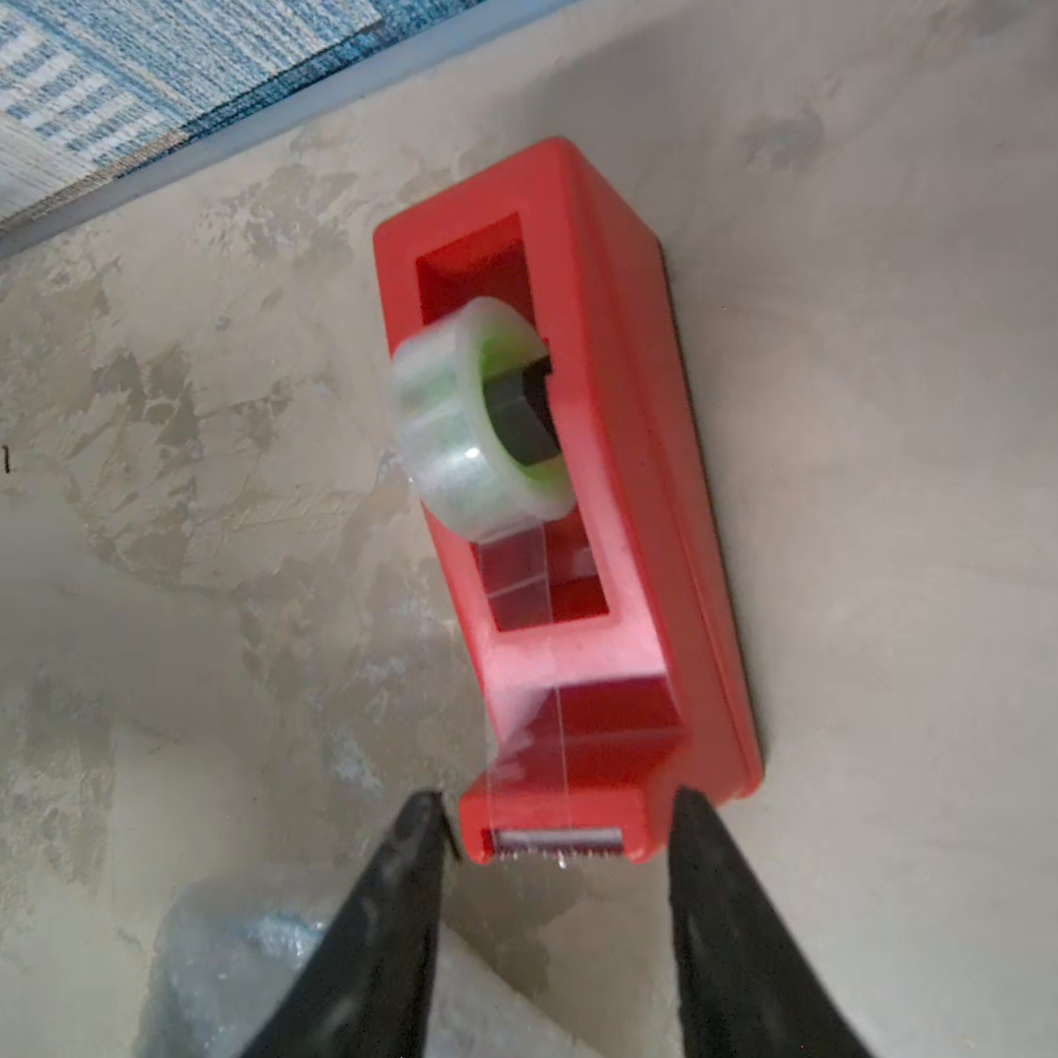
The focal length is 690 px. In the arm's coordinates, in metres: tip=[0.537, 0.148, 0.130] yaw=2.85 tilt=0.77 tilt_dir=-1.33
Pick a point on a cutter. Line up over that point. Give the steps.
Cutter: pixel (557, 838)
Spot straight below the gripper: (686, 751)
Error right in the picture ≈ -0.022 m
Error up in the picture ≈ -0.014 m
Picture right, in the arm's axes = (cos(yaw), sin(yaw)) = (cos(2.85), sin(2.85)) = (-0.958, 0.287)
Picture up, in the arm's axes = (-sin(yaw), cos(yaw)) = (-0.287, -0.958)
Move = error right * picture right + error up * picture up = -0.022 * (-0.958, 0.287) + (-0.014) * (-0.287, -0.958) = (0.025, 0.007) m
New position = tip + move = (0.537, 0.148) + (0.025, 0.007) = (0.562, 0.155) m
Distance to move = sqrt(0.025^2 + 0.007^2) = 0.026 m
Already lined up (within 0.02 m)? 0.026 >= 0.02, so no
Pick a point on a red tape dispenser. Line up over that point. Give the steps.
Red tape dispenser: pixel (586, 503)
Spot straight below the gripper: (686, 751)
Error right in the picture ≈ -0.016 m
Error up in the picture ≈ 0.050 m
Picture right, in the arm's axes = (cos(yaw), sin(yaw)) = (cos(2.85), sin(2.85)) = (-0.958, 0.287)
Picture up, in the arm's axes = (-sin(yaw), cos(yaw)) = (-0.287, -0.958)
Move = error right * picture right + error up * picture up = -0.016 * (-0.958, 0.287) + 0.050 * (-0.287, -0.958) = (0.001, -0.052) m
New position = tip + move = (0.537, 0.148) + (0.001, -0.052) = (0.538, 0.096) m
Distance to move = sqrt(0.001^2 + (-0.052)^2) = 0.052 m
Already lined up (within 0.02 m)? 0.052 >= 0.02, so no
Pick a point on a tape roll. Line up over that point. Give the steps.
Tape roll: pixel (481, 421)
Spot straight below the gripper: (686, 751)
Error right in the picture ≈ -0.031 m
Error up in the picture ≈ 0.065 m
Picture right, in the arm's axes = (cos(yaw), sin(yaw)) = (cos(2.85), sin(2.85)) = (-0.958, 0.287)
Picture up, in the arm's axes = (-sin(yaw), cos(yaw)) = (-0.287, -0.958)
Move = error right * picture right + error up * picture up = -0.031 * (-0.958, 0.287) + 0.065 * (-0.287, -0.958) = (0.011, -0.071) m
New position = tip + move = (0.537, 0.148) + (0.011, -0.071) = (0.548, 0.077) m
Distance to move = sqrt(0.011^2 + (-0.071)^2) = 0.072 m
Already lined up (within 0.02 m)? 0.072 >= 0.02, so no
